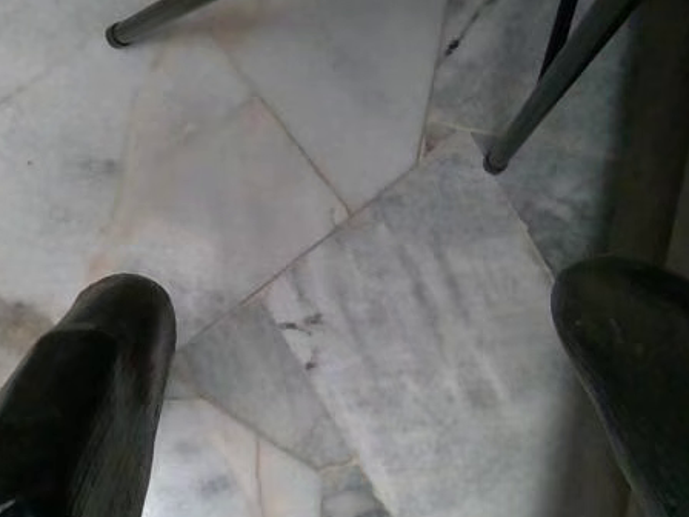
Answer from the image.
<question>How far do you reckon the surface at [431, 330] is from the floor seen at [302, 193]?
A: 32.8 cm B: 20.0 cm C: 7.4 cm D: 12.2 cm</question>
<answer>B</answer>
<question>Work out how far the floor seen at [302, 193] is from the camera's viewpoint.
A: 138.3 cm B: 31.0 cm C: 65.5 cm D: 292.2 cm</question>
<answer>C</answer>
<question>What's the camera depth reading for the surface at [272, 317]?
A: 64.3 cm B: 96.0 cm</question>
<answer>A</answer>
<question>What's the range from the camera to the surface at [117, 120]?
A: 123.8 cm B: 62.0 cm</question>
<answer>B</answer>
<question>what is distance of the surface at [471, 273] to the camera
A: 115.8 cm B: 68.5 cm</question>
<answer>B</answer>
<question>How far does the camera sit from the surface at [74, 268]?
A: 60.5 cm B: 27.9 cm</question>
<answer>A</answer>
